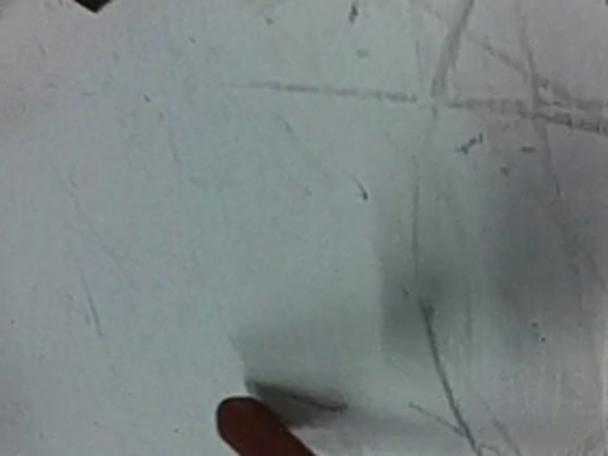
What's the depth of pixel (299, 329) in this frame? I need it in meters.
About 0.155m
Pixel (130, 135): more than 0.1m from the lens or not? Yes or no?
Yes
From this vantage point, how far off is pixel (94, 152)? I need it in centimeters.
About 20.1cm
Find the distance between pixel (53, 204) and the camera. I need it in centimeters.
About 22.9cm
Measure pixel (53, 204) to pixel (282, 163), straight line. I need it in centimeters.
About 11.2cm
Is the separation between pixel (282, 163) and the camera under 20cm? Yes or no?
Yes
